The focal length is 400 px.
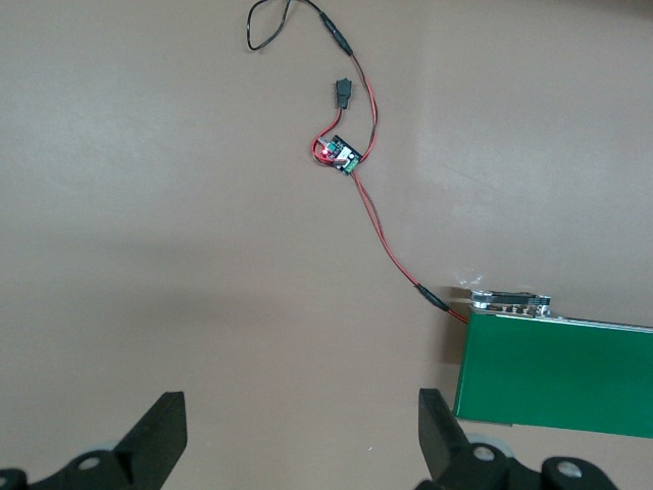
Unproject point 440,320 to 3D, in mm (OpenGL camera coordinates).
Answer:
(165, -105, -590)

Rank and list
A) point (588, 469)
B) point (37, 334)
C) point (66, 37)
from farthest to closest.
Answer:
point (37, 334)
point (66, 37)
point (588, 469)

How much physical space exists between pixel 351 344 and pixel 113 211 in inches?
15.63

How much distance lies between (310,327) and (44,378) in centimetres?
41.2

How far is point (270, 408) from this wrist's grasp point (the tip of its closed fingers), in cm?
48.2

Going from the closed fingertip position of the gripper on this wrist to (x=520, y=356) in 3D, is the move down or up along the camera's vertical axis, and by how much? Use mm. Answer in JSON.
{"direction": "down", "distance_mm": 81}

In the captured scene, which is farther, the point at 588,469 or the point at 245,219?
the point at 245,219

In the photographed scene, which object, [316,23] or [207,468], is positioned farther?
[207,468]

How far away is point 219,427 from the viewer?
0.61 m

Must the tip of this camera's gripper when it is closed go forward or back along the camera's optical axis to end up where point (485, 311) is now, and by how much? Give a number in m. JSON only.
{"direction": "forward", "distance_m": 0.359}

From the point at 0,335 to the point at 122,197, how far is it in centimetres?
28.1

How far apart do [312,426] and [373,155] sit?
418mm

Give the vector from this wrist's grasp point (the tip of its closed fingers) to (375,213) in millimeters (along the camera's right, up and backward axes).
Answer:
(77, 113, -407)

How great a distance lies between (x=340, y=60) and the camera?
0.55 m

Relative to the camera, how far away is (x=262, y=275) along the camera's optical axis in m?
0.58

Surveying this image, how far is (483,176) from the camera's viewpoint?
566mm

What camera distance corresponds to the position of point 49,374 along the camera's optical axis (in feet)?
1.95

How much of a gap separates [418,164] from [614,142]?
0.28 metres

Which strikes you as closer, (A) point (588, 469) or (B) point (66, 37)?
(A) point (588, 469)

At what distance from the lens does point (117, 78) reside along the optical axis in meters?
0.54

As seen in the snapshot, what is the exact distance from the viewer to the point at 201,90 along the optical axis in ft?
1.80

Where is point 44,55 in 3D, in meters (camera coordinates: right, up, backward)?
(-0.392, 0.266, -0.539)

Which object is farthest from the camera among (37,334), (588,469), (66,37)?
(37,334)

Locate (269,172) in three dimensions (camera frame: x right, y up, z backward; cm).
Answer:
(-8.5, 11.0, -56.2)

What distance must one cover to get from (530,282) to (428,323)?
163 mm

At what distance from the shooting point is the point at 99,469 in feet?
0.33

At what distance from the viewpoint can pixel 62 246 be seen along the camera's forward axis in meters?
0.57
